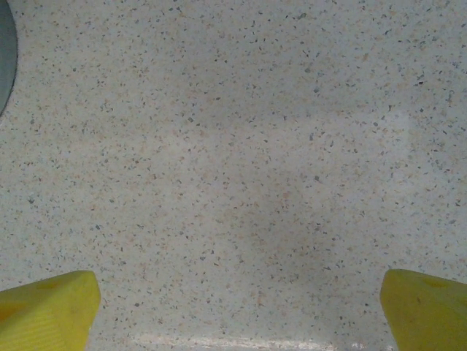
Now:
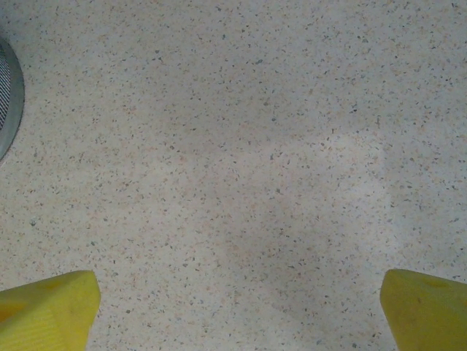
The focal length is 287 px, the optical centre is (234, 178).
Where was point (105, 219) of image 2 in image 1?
[111, 201]
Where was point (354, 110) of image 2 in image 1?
[420, 82]
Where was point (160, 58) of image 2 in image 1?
[178, 7]
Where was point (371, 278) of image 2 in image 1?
hidden
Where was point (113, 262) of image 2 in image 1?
[120, 249]
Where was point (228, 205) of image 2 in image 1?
[256, 192]
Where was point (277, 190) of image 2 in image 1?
[316, 177]
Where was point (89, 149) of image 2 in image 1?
[93, 118]
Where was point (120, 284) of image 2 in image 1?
[128, 275]
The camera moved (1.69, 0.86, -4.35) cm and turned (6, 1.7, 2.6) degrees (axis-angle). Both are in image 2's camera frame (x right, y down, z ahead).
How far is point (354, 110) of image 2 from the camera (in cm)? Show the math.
In image 1: (420, 82)
Lens distortion: small
With the camera's turn undone = (420, 82) rotated by (-6, -1.7, -2.6) degrees = (399, 108)
Disparity in x = 399 - 354 = 45 px
Pixels from centre = 399 - 234 = 165 px
Depth = (focal length * move right - pixels from centre * move ahead) / disparity = (287 * 1.69 - 165 * (-4.35)) / 45 = (485.03 - (-717.75)) / 45 = 1202.78 / 45 = 26.7 cm
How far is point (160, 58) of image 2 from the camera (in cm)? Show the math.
In image 1: (178, 7)
Lens distortion: small
With the camera's turn undone = (178, 7) rotated by (-6, -1.7, -2.6) degrees = (166, 47)
Disparity in y = 47 - 58 = -11 px
Pixels from centre = 47 - 178 = -131 px
Depth = (focal length * move down - pixels from centre * move ahead) / disparity = (287 * 0.86 - (-131) * (-4.35)) / (-11) = (246.82 - 569.85) / (-11) = -323.03 / (-11) = 29.4 cm
